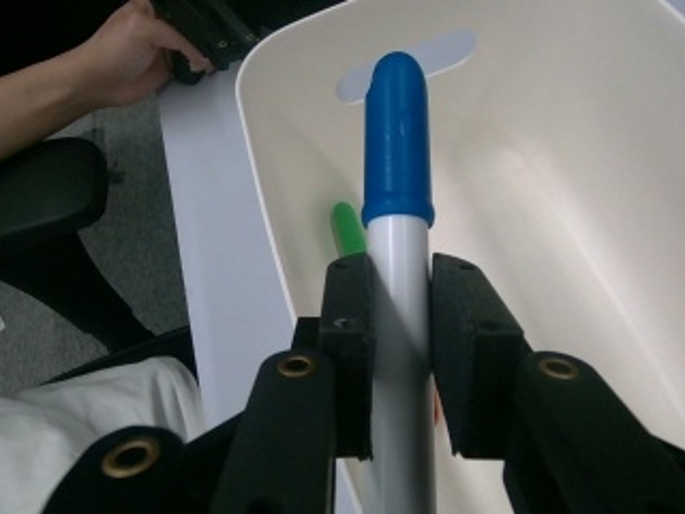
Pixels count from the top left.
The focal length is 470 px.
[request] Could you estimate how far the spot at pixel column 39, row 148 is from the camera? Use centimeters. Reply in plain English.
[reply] Somewhere near 38.5 cm.
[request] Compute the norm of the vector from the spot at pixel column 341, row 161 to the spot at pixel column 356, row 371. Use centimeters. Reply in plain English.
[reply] It's about 25.0 cm.
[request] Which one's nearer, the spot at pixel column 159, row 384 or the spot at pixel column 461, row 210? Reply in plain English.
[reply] That's the spot at pixel column 461, row 210.
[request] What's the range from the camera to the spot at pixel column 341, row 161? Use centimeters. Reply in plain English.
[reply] Roughly 30.9 cm.
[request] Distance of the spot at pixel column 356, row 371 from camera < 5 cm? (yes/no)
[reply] no
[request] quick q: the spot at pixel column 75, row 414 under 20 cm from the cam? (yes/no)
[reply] no
